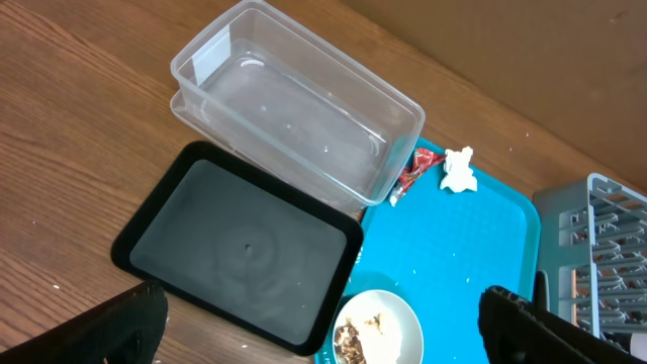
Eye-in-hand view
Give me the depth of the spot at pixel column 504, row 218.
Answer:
58.0 cm
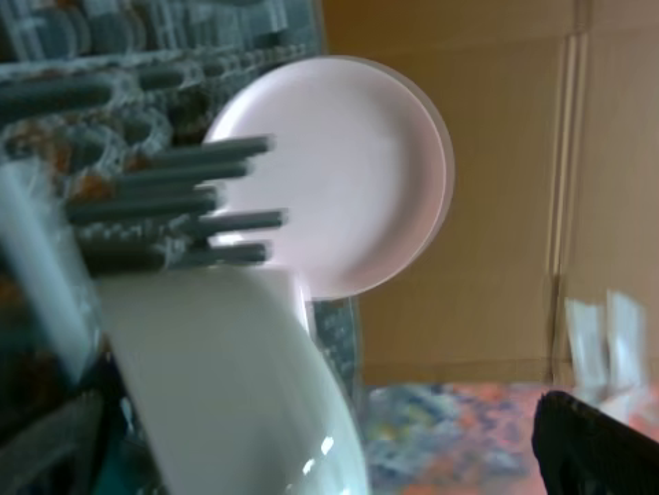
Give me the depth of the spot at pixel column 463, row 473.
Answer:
94.2 cm
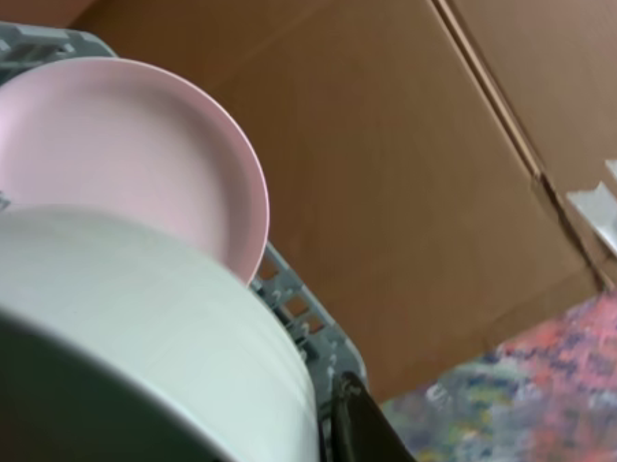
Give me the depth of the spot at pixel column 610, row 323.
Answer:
70.2 cm
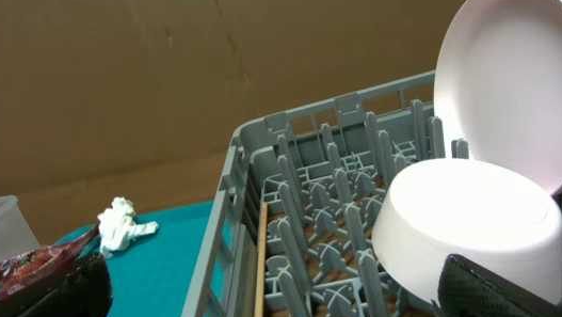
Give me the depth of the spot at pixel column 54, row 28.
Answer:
58.6 cm
